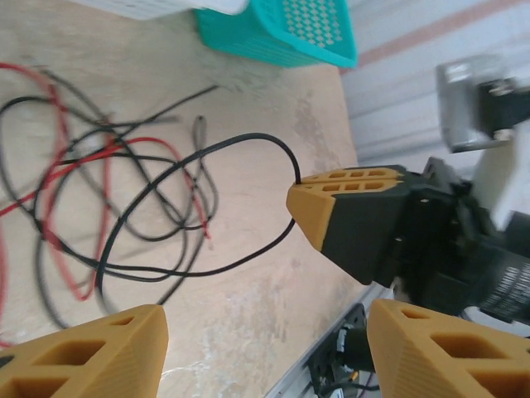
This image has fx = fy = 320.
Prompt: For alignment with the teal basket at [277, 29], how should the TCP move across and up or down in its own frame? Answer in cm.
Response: right: 1.2 centimetres, up: 8.1 centimetres

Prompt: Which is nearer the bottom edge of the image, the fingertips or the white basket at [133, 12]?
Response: the fingertips

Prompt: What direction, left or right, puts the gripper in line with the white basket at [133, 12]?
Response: left

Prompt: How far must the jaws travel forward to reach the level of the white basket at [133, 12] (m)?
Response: around 0.260 metres

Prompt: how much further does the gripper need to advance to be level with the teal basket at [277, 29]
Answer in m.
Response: around 0.283 metres

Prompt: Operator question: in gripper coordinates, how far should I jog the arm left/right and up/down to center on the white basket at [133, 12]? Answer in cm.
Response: left: 11.8 centimetres, up: 9.5 centimetres

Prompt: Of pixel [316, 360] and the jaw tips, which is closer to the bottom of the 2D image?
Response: pixel [316, 360]

